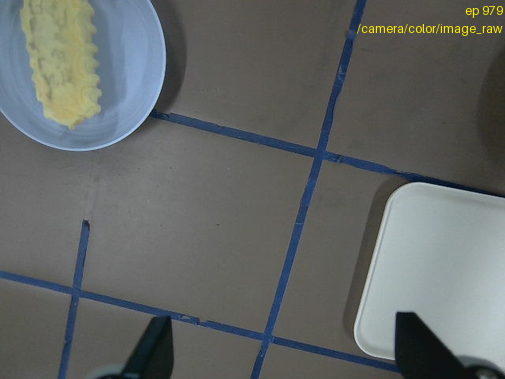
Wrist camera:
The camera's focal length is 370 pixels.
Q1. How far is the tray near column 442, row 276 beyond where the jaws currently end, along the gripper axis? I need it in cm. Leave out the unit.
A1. 27.1

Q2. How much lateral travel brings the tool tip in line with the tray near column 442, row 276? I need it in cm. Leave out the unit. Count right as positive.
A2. 21.2

